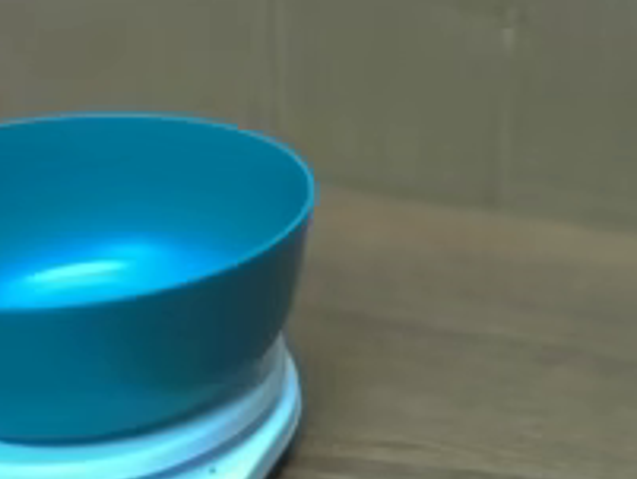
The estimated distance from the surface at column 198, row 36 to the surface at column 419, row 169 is 162 millimeters.
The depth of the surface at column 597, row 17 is 567 millimeters.
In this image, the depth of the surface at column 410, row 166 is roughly 651 millimeters.
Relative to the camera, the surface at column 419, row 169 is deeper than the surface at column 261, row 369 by 258 millimeters.
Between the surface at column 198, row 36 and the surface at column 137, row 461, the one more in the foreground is the surface at column 137, row 461.
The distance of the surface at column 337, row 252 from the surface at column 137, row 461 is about 246 millimeters.
